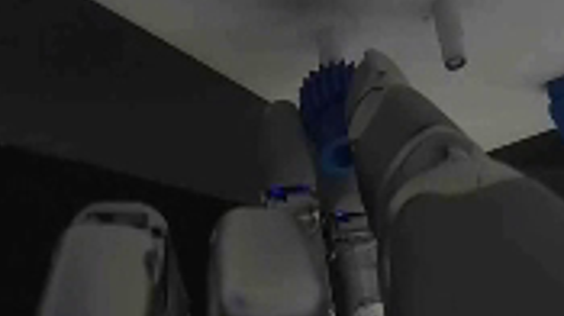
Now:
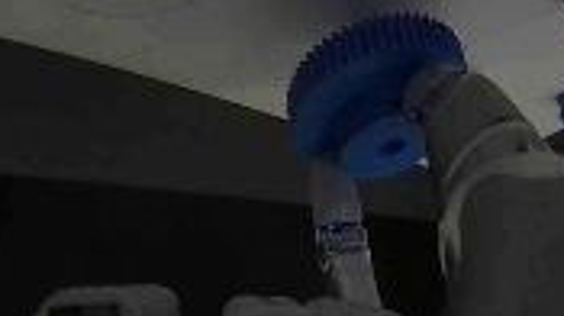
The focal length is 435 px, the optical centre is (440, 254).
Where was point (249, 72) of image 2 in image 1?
out of view
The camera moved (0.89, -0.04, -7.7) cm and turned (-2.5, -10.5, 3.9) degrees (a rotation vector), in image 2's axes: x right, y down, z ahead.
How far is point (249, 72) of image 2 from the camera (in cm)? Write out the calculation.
Same point in image 1: out of view, so can't triangulate
Depth by eye ≈ 16.0 cm
